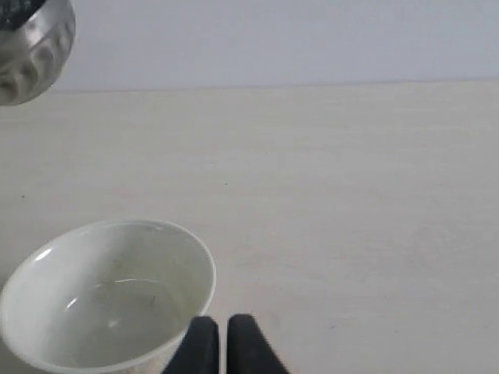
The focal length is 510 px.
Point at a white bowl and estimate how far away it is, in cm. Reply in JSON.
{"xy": [108, 295], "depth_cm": 36.3}
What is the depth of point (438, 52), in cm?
65.2
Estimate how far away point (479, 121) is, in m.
0.580
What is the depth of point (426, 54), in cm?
65.3
